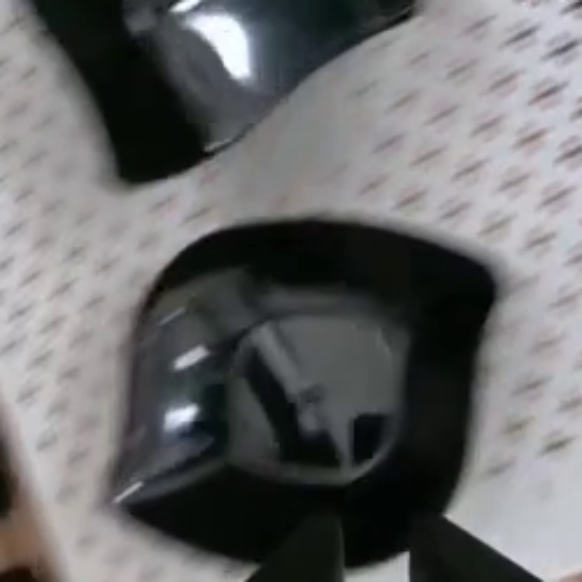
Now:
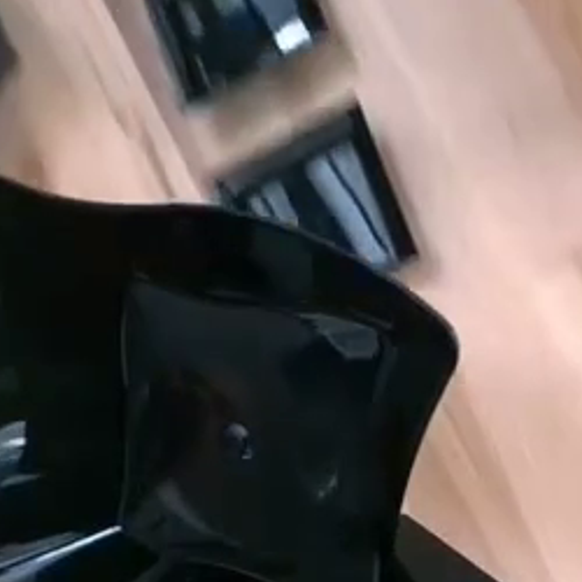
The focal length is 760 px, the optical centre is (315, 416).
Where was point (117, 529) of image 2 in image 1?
out of view
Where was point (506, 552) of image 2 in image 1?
out of view
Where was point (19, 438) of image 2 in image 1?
out of view
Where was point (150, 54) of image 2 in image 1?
out of view
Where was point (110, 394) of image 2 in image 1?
out of view
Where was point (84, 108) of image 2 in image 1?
out of view
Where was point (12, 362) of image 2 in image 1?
out of view
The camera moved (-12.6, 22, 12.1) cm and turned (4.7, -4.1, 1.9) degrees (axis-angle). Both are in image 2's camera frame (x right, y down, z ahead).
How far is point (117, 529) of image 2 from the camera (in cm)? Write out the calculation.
In image 1: out of view, so can't triangulate
Depth ≈ 12.8 cm
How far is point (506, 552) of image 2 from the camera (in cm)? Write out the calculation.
In image 1: out of view, so can't triangulate
Depth ≈ 24.8 cm
